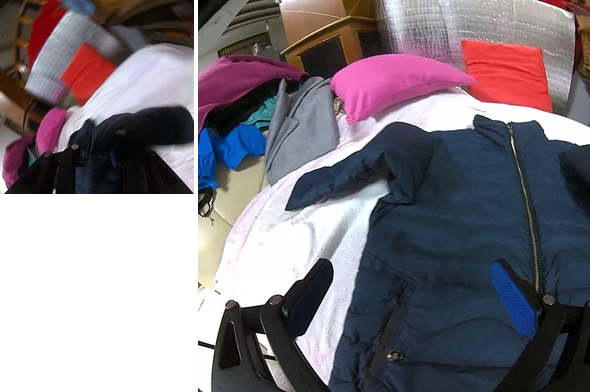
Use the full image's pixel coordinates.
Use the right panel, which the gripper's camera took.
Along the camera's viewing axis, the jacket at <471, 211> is 25.1 cm out.
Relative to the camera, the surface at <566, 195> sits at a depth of 21.4 cm.
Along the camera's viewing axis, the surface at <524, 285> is 6.5 cm out.
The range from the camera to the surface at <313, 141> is 51.1 cm.
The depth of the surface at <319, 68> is 72.4 cm.
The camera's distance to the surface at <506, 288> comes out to 7.7 cm.
